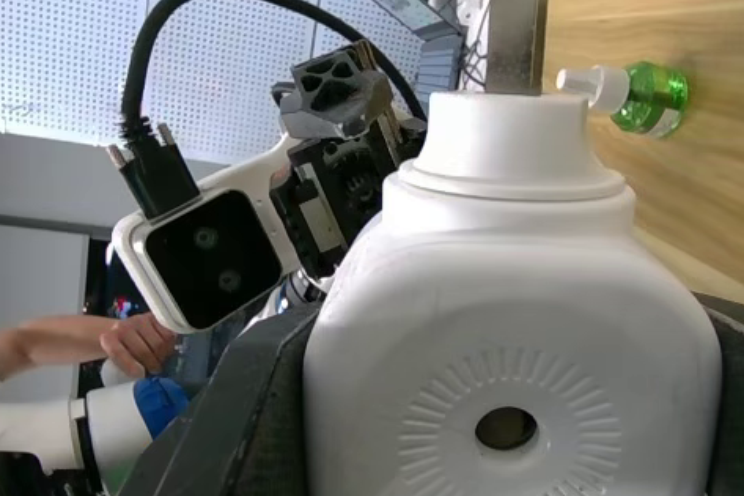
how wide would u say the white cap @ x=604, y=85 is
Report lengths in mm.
25
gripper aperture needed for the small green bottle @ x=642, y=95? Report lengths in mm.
35
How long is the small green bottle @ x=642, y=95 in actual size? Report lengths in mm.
79
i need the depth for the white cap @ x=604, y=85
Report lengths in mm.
367
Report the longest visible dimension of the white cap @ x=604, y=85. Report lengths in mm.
42
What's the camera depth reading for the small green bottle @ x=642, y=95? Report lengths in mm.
373
